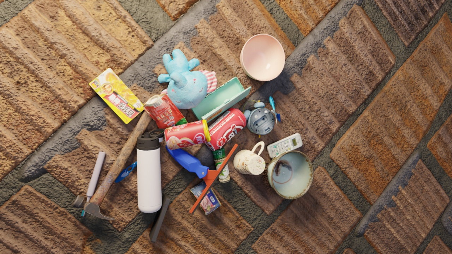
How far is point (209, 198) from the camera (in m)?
0.991
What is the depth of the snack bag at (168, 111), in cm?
95.8
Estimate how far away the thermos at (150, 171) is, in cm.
94.6
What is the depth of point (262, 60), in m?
1.013
